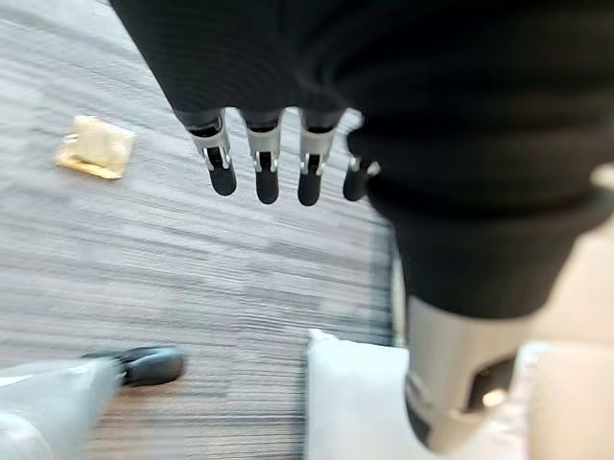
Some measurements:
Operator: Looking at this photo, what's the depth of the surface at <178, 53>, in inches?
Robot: around 2.9 in
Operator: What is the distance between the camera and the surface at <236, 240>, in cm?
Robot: around 64.1 cm
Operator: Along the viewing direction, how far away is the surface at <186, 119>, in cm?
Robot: around 11.7 cm
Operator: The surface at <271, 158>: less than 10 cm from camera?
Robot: no
